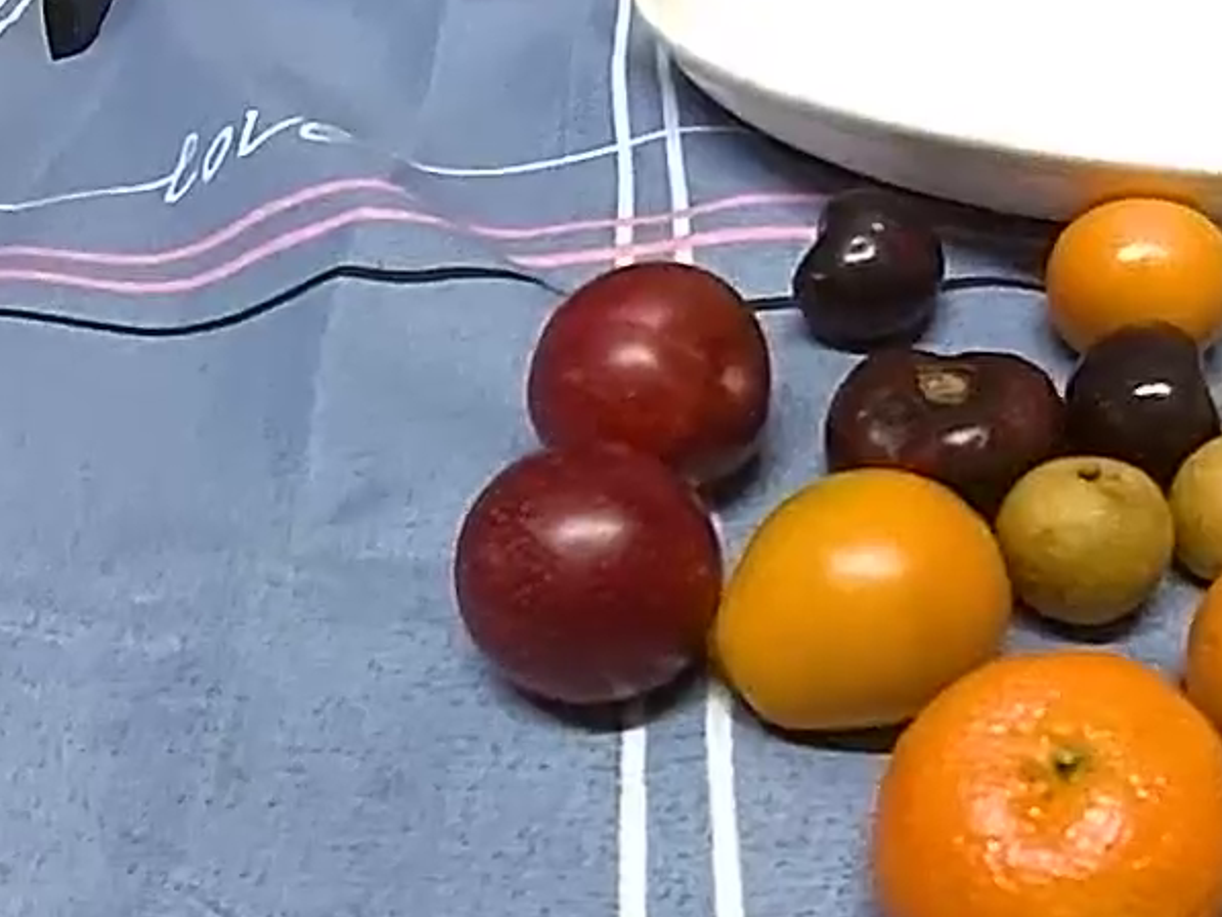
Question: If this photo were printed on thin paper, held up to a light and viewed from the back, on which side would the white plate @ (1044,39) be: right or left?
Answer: Left.

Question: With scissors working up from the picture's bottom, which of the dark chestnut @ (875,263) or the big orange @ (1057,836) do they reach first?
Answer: The big orange.

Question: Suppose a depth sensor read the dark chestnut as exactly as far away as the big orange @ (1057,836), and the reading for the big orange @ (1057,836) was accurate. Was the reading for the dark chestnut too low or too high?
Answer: Too low.

